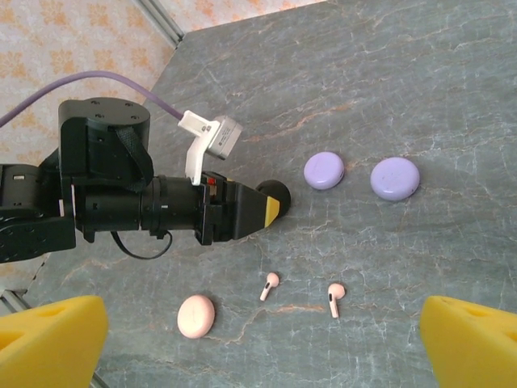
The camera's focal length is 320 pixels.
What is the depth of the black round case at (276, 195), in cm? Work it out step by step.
Real span ~ 4.6 cm
Endpoints: (266, 180), (288, 211)
Span in pixels = sqrt((288 - 266)**2 + (211 - 180)**2) = 38 px
Distance from the camera = focal length * real span / span in pixels = 320 * 4.6 / 38 = 38.7 cm
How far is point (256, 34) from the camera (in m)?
0.64
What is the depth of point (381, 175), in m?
0.34
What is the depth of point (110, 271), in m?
0.51
